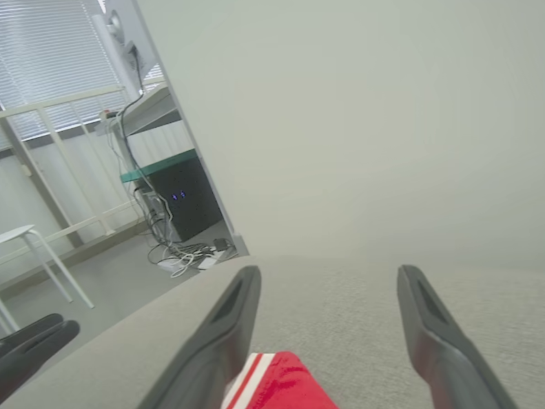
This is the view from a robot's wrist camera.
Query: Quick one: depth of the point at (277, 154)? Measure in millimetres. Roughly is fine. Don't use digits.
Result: Nine hundred fifteen millimetres
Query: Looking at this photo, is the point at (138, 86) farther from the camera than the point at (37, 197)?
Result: No
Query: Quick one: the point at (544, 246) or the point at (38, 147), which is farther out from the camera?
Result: The point at (38, 147)
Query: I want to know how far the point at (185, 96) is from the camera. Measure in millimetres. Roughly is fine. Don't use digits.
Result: One thousand ninety-eight millimetres
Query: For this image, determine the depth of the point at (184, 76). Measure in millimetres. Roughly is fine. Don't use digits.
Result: One thousand fifty-eight millimetres
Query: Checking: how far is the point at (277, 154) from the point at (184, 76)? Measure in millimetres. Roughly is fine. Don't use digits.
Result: Three hundred seventy-five millimetres
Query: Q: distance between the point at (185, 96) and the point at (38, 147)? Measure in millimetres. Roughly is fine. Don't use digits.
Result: One thousand seven hundred eighty-two millimetres
